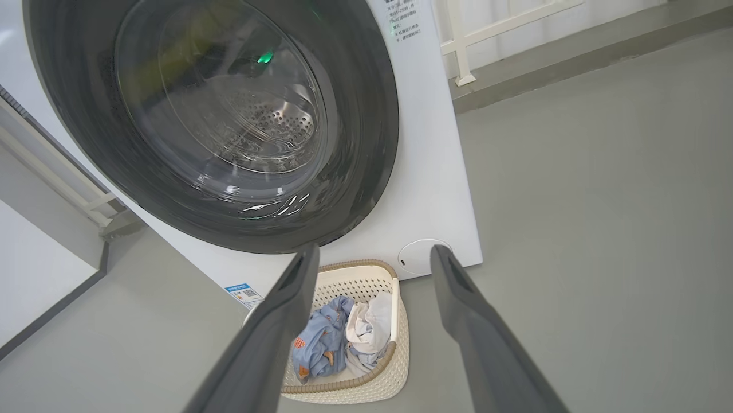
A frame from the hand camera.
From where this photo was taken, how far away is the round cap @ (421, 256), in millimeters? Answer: Approximately 553 millimeters.
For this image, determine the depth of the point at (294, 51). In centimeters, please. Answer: 33.4 centimeters.
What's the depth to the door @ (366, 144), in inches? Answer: About 14.4 inches from the camera.
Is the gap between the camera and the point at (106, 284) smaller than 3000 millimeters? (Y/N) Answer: Y.
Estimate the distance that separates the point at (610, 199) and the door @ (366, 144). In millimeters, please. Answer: Around 548 millimeters.
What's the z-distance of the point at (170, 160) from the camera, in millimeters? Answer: Close to 452 millimeters.
